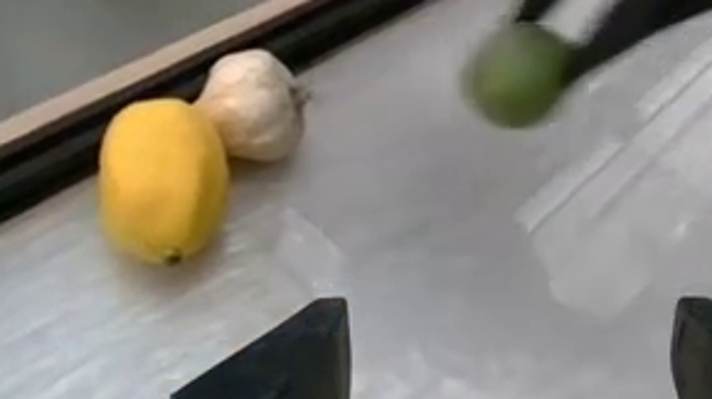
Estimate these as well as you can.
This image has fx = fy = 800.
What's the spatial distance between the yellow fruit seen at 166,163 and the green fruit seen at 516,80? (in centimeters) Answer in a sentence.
Going straight from the yellow fruit seen at 166,163 to the green fruit seen at 516,80 covers 13.5 cm.

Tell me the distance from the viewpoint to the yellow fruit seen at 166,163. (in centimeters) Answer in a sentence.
The estimated depth of the yellow fruit seen at 166,163 from the camera is 29.2 cm.

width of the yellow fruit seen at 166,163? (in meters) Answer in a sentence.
In reality, the yellow fruit seen at 166,163 is 0.046 m wide.

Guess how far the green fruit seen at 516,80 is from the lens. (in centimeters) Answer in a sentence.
From where the picture was taken, the green fruit seen at 516,80 is about 31.0 cm away.

